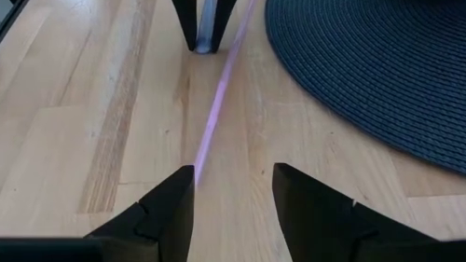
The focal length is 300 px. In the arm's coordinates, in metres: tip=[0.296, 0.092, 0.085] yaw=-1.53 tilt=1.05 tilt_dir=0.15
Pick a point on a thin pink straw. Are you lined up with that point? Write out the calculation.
Thin pink straw: pixel (219, 95)
Where the gripper would land, going straight down: (248, 250)
Gap right in the picture ≈ -0.012 m
Gap up in the picture ≈ 0.125 m
Picture right, in the arm's axes = (cos(yaw), sin(yaw)) = (cos(-1.53), sin(-1.53)) = (0.041, -0.999)
Picture up, in the arm's axes = (-sin(yaw), cos(yaw)) = (0.999, 0.041)
Move = gap right * picture right + gap up * picture up = -0.012 * (0.041, -0.999) + 0.125 * (0.999, 0.041) = (0.124, 0.017) m
Target = tip + move = (0.296, 0.092) + (0.124, 0.017) = (0.420, 0.109) m
Distance to move = sqrt(0.124^2 + 0.017^2) = 0.125 m
Lined up (within 0.02 m)? 0.125 >= 0.02, so no
